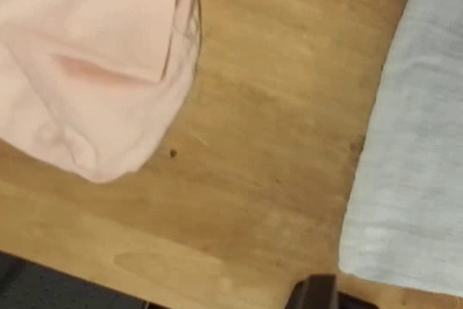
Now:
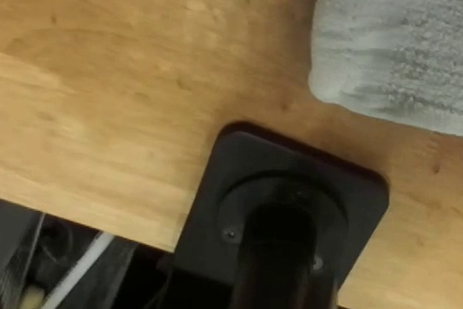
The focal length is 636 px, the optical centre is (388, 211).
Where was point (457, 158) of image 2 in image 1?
[415, 298]
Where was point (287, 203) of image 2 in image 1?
out of view
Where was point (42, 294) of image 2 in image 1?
out of view
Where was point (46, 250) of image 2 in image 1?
out of view
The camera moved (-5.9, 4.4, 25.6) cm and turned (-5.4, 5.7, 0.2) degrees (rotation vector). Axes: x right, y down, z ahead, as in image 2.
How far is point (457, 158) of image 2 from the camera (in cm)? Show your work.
Same point in image 1: (415, 298)
Lens distortion: small
Without the rotation = (415, 298) rotated by (5.4, -5.7, -0.2) degrees = (352, 238)
Shift in x = 352 − 457 = -105 px
Pixels from centre = 352 − 388 = -36 px
Depth = (focal length × move right − pixels from centre × move ahead) / shift = (636 × (-5.9) − (-36) × 25.6) / (-105) = (-3752.4 − (-921.6)) / (-105) = -2830.8 / (-105) = 27.0 cm
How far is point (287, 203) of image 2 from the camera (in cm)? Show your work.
Same point in image 1: out of view, so can't triangulate
Estimated depth ≈ 26.4 cm
